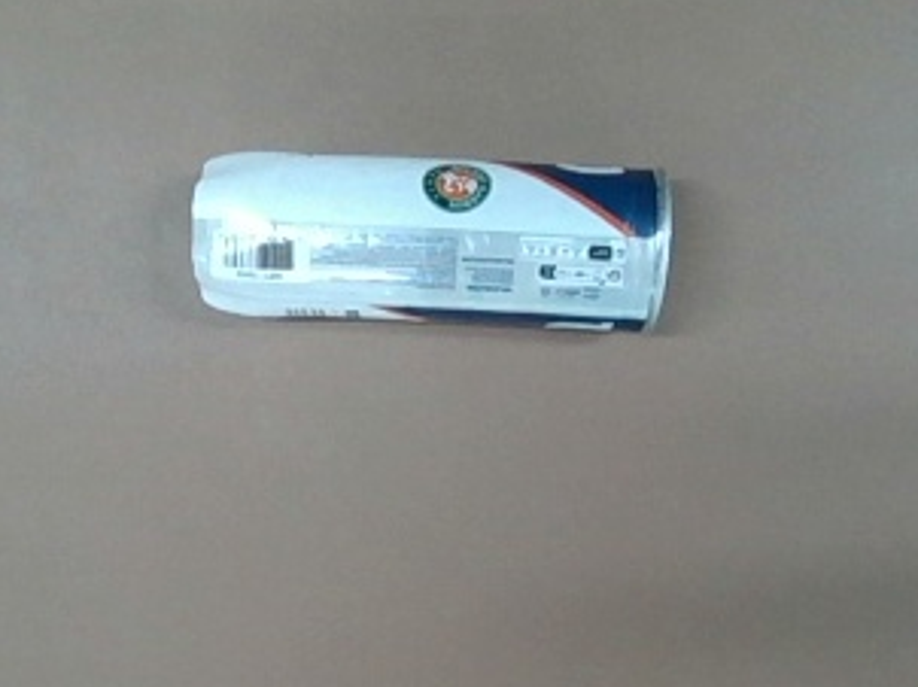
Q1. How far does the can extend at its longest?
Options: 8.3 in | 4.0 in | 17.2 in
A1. 8.3 in

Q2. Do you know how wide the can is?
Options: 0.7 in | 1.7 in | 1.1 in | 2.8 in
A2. 2.8 in

